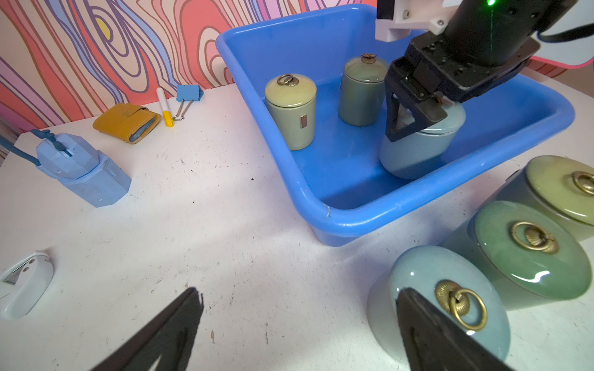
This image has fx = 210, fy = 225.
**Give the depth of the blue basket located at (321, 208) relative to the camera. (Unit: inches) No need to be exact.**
around 6 inches

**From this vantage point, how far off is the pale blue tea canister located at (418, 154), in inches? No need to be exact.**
around 10 inches

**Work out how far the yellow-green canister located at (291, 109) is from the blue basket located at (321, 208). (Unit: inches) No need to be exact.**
around 7 inches

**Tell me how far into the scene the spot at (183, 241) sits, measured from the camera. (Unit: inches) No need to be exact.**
around 11 inches

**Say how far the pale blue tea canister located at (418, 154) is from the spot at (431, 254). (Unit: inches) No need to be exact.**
around 5 inches

